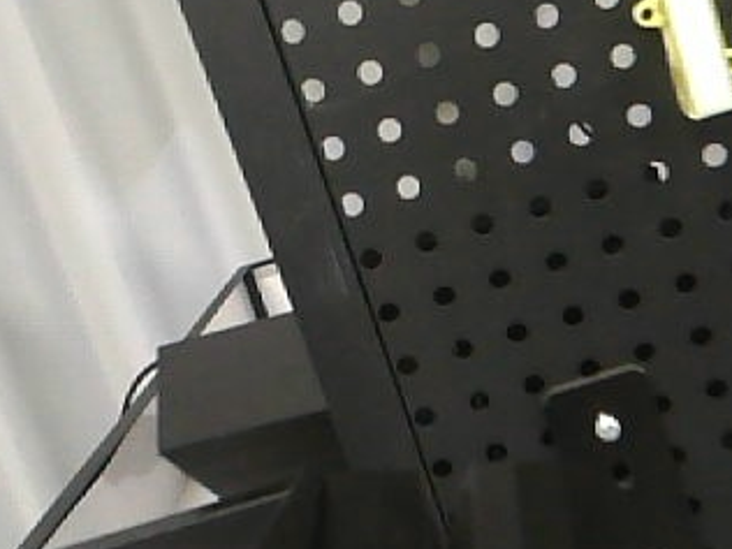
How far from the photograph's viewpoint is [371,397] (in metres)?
0.32

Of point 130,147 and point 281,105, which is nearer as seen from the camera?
point 281,105

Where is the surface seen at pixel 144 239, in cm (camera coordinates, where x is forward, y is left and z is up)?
(108.0, 20.4, 3.2)

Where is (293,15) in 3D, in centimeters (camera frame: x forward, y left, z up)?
(29.2, 1.8, 6.6)

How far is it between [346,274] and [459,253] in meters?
0.03

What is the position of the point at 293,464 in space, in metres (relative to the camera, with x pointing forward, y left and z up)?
(0.381, 0.024, -0.063)

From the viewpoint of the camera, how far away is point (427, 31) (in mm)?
291

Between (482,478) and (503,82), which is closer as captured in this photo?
(482,478)

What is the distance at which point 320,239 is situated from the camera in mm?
305

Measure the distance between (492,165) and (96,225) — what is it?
2.637 feet

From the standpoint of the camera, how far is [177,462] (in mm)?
381

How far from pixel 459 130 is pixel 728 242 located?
7.7 cm

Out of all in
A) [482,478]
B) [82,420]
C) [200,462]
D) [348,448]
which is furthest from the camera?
[82,420]

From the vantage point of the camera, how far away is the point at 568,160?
0.30 m

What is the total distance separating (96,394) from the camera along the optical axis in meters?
1.14

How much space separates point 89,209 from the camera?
105.1cm

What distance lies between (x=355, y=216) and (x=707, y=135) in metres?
0.09

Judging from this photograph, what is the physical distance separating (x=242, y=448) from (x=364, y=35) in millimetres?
149

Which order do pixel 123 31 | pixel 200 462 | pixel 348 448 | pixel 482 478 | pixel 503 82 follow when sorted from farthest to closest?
pixel 123 31 → pixel 200 462 → pixel 348 448 → pixel 503 82 → pixel 482 478

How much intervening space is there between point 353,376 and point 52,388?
0.86 m

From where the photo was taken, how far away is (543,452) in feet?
1.04

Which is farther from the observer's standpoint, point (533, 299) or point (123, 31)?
point (123, 31)

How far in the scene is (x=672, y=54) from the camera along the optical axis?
0.28 metres
